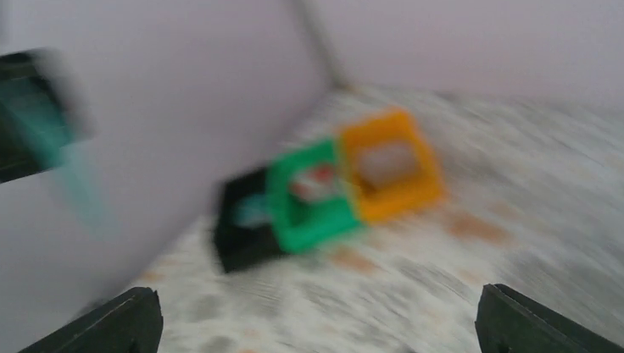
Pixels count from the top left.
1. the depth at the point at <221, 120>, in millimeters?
788 mm
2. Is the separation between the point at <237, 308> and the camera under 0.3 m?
No
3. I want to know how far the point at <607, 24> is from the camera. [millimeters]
439 mm
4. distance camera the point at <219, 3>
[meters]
0.719 m
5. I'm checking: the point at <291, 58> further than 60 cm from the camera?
Yes
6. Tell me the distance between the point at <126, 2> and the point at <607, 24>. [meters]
0.715 m
